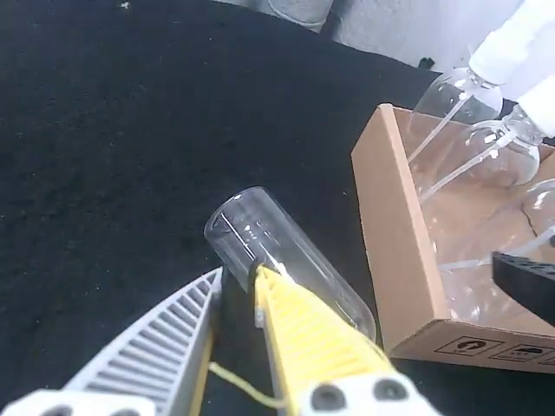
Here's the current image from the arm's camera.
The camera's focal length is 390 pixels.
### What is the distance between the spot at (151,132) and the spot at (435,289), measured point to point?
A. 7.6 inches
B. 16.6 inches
A

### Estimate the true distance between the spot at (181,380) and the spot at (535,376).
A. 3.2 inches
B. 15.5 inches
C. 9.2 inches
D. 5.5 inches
C

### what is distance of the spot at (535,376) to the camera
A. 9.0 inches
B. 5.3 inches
A

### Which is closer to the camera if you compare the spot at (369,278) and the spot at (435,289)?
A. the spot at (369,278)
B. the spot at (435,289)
B

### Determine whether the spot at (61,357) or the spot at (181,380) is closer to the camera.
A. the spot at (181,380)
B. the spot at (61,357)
A

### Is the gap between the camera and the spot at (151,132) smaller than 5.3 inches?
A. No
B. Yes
A

